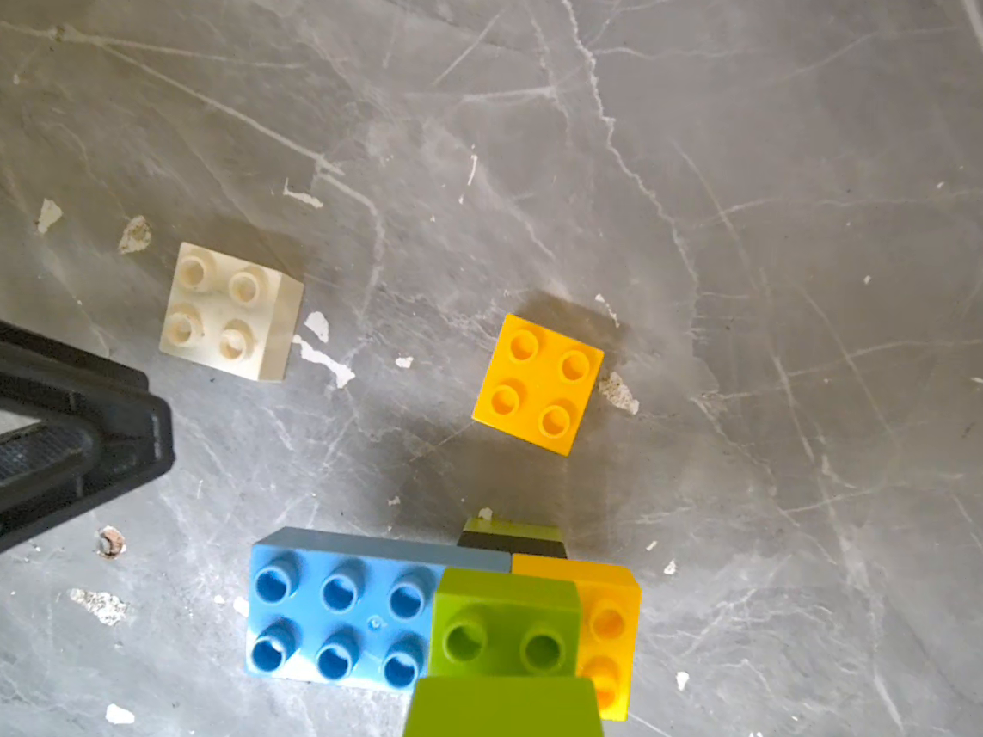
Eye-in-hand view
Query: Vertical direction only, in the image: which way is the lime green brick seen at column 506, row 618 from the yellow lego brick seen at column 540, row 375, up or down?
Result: down
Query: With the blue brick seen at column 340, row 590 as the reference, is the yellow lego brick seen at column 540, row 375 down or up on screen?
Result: up
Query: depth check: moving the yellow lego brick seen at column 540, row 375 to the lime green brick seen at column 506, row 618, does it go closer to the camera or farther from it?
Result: closer
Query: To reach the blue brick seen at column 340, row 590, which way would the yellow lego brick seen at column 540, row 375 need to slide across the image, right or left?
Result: left
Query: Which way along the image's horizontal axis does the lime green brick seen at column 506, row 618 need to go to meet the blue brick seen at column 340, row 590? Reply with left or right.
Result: left
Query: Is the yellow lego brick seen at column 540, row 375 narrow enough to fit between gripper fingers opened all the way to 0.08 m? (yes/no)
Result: Yes
